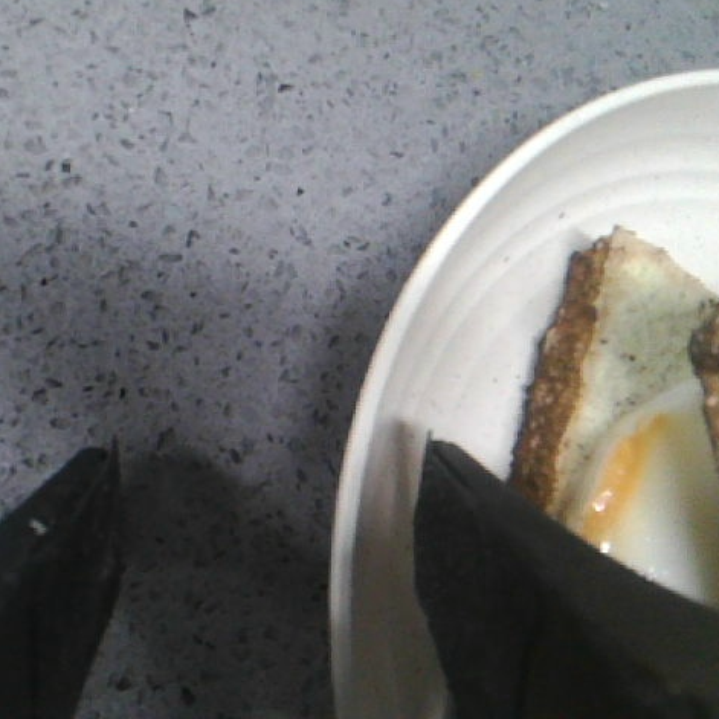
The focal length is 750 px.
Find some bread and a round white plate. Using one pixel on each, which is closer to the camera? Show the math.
Bread: at (617, 338), depth: about 13.6 cm
Round white plate: at (654, 161), depth: about 15.6 cm
Depths: 13.6 < 15.6
Answer: bread
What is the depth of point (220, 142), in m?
0.144
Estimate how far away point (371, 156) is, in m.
0.152
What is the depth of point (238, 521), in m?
0.132
